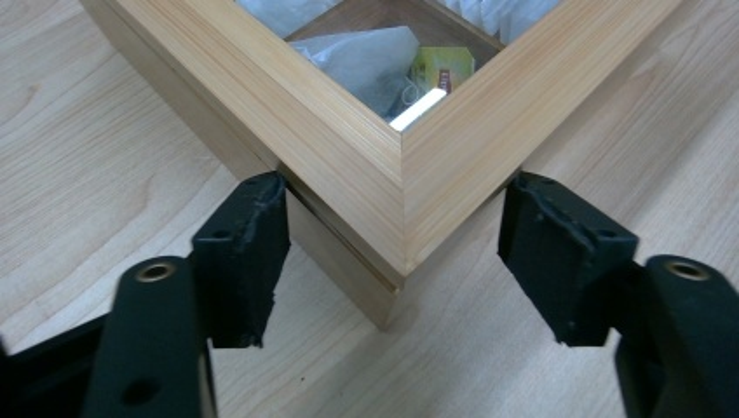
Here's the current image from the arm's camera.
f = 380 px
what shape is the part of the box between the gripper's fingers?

it's a pointed corner where two straight edges meet.

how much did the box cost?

can't tell from the photo

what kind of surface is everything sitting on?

a pale wood-grain surface

Between the box at (349,148) and the spot at (168,168), which is at greater depth?

the spot at (168,168)

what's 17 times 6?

17 times 6 is 102.

